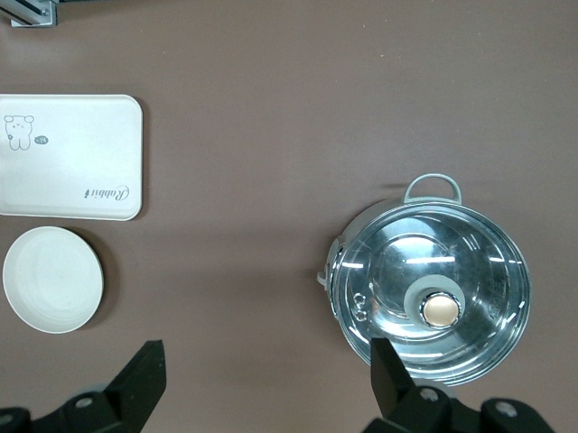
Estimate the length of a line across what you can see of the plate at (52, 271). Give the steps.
Physical span: about 19.7 cm
Edges: (52, 227), (52, 333)
Span in the image = 333 - 227 = 106 px
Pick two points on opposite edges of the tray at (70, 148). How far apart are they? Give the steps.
Physical span: about 22.1 cm
Edges: (71, 95), (71, 217)
Span in the image = 217 - 95 = 122 px
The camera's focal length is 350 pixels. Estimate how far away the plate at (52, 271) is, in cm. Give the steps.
Depth = focal length * physical span / span in the image = 350 * 19.7 / 106 = 65.0 cm
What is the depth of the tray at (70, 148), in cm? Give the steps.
Depth = focal length * physical span / span in the image = 350 * 22.1 / 122 = 63.4 cm
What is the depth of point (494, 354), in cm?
44.5
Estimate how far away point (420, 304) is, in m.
0.40
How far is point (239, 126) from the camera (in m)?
0.59
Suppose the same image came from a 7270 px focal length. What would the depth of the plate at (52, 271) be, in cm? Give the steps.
Depth = focal length * physical span / span in the image = 7270 * 19.7 / 106 = 1351.1 cm
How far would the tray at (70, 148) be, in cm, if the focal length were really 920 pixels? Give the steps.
Depth = focal length * physical span / span in the image = 920 * 22.1 / 122 = 166.7 cm
